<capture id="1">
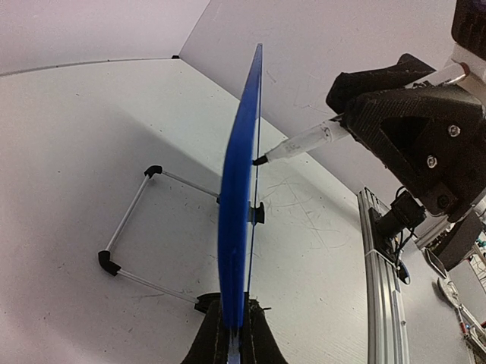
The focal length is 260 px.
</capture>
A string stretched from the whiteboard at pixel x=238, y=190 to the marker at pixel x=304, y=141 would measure 6.3 cm.
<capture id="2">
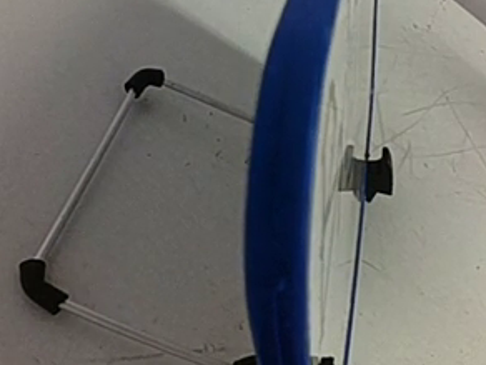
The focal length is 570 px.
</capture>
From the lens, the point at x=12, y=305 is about 22.8 cm away.
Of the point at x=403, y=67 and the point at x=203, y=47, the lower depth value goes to the point at x=203, y=47.
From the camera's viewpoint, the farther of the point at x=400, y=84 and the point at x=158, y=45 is the point at x=400, y=84.
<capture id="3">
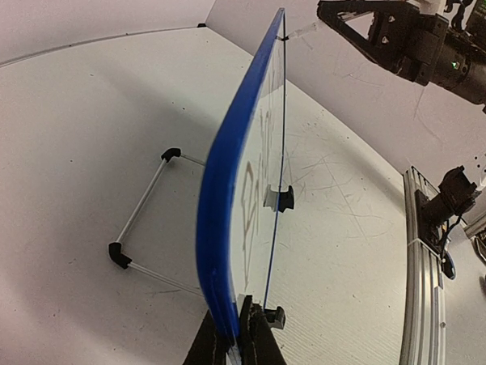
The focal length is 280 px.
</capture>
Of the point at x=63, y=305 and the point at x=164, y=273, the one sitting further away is the point at x=164, y=273.
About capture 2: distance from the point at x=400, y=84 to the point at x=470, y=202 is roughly 12.8 cm
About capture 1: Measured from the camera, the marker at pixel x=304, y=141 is 11.0 cm away.
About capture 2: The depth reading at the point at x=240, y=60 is 39.8 cm.
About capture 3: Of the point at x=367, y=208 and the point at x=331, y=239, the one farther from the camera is the point at x=367, y=208.
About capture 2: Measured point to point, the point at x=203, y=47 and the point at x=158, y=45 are 3.6 cm apart.
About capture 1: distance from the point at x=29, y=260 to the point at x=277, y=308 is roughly 26.9 cm
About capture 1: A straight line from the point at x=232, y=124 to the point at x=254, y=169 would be 15.7 cm long.
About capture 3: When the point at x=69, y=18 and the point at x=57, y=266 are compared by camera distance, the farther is the point at x=69, y=18.
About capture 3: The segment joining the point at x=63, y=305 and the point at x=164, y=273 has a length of 9.6 cm.
